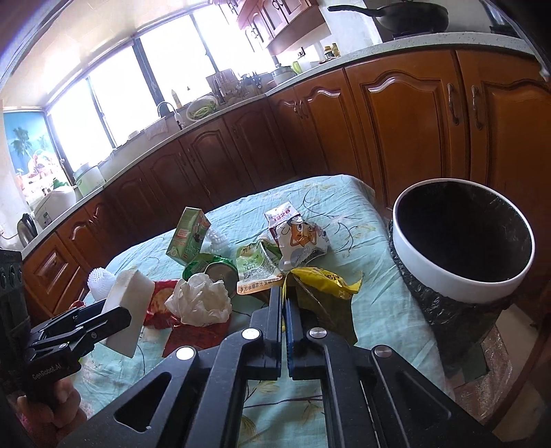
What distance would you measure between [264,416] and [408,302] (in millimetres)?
163

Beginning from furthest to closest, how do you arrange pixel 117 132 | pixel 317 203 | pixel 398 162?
1. pixel 117 132
2. pixel 398 162
3. pixel 317 203

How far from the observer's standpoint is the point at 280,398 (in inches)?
5.43

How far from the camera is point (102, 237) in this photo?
99.0 cm

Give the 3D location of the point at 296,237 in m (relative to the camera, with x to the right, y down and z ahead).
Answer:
(0.018, 0.001, 0.237)

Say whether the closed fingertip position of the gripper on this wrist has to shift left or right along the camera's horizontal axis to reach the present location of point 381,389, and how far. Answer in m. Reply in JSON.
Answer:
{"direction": "right", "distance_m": 0.032}

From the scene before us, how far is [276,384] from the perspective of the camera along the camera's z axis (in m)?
0.152

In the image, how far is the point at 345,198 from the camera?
1.108ft

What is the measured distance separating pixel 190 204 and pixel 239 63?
1.558 meters

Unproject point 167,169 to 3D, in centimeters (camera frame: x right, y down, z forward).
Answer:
(-80.8, -48.5, 131.4)

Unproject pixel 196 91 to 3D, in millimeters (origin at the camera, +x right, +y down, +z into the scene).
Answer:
(-796, -1376, 1556)

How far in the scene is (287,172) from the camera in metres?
1.643

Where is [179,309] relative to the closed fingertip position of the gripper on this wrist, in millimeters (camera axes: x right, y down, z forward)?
(-95, 32, 46)

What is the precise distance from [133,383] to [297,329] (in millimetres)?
275

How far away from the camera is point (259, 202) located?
462 millimetres

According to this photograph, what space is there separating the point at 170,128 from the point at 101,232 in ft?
3.718

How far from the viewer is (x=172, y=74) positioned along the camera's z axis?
1455 millimetres

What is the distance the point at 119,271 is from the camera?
47.8 centimetres

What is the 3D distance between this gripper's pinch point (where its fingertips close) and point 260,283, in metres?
0.093

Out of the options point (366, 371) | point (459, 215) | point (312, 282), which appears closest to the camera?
point (366, 371)

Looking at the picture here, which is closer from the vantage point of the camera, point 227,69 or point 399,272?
point 399,272

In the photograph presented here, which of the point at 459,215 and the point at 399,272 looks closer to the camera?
the point at 399,272

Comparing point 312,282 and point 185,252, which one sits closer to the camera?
point 312,282

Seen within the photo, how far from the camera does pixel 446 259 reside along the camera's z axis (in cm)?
27.5

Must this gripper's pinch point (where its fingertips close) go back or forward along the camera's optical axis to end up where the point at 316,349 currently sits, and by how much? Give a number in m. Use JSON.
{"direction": "back", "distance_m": 0.056}

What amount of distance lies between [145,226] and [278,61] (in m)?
2.112

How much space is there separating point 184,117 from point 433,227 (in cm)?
196.4
